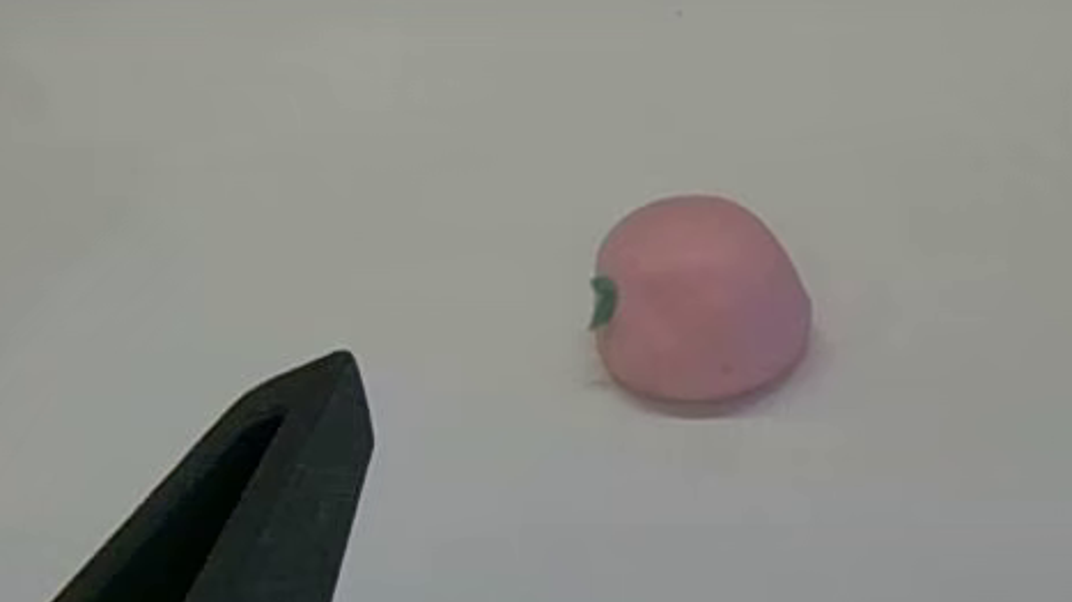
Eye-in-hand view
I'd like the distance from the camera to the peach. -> 42.7 centimetres
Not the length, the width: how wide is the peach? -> 6.3 centimetres
